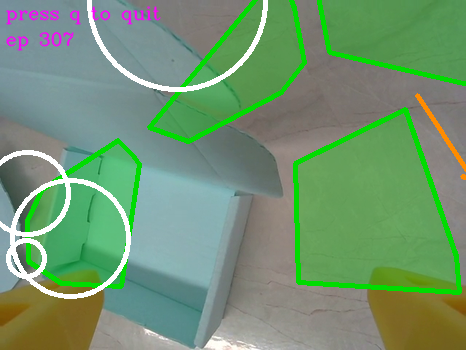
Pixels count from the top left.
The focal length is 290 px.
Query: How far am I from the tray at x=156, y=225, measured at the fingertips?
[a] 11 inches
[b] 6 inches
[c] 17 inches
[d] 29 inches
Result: b
